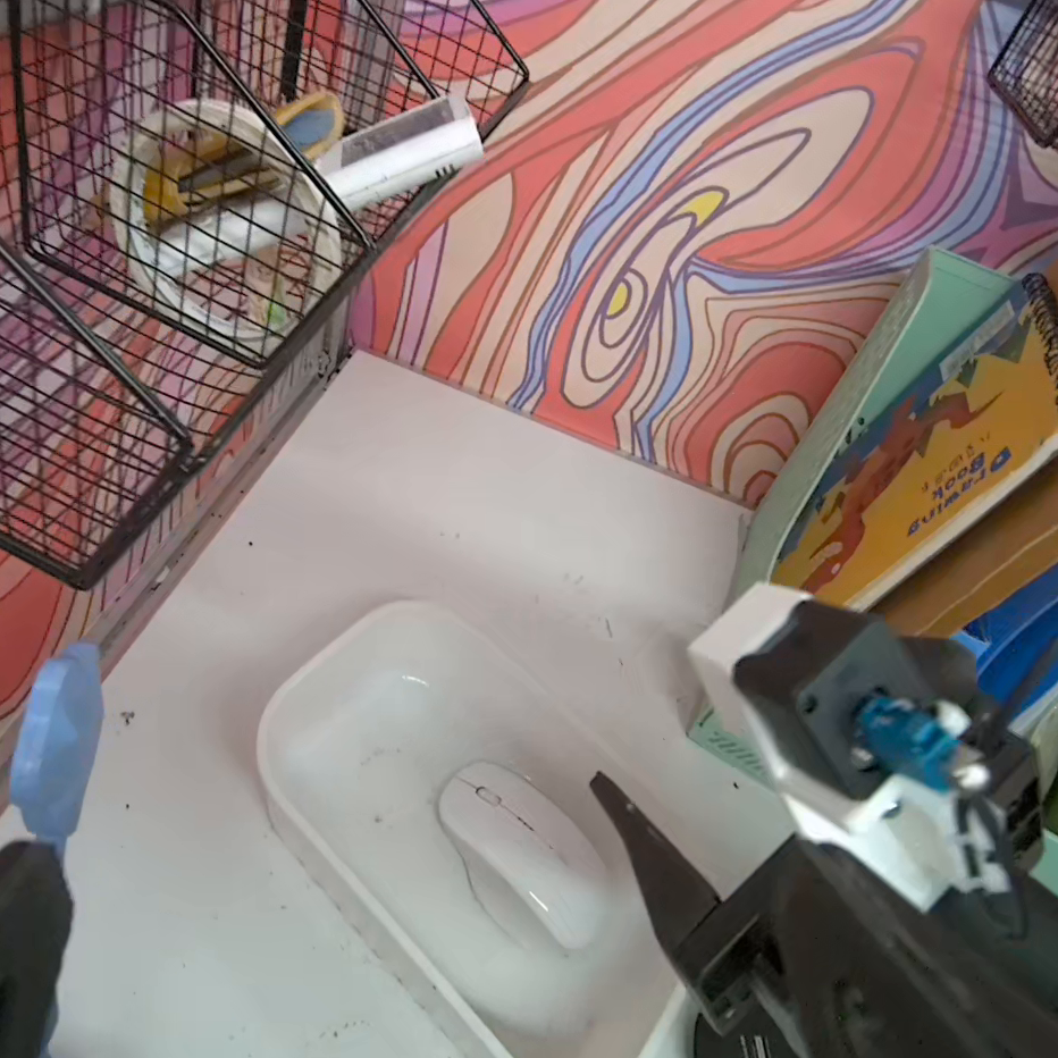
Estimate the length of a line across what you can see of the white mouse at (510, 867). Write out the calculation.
True span ≈ 6.8 cm
Opposite edges: (477, 896), (569, 818)
Apparent span = √((569 − 477)² + (896 − 818)²) = 121 px
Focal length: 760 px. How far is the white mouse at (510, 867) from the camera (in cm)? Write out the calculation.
Distance from the camera = focal length × true span ÷ apparent span = 760 × 6.8 ÷ 121 = 42.7 cm
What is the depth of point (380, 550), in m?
0.616
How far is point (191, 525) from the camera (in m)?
0.616
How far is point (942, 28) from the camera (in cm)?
54.3
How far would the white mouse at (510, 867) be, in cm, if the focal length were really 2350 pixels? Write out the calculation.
Distance from the camera = focal length × true span ÷ apparent span = 2350 × 6.8 ÷ 121 = 132.1 cm
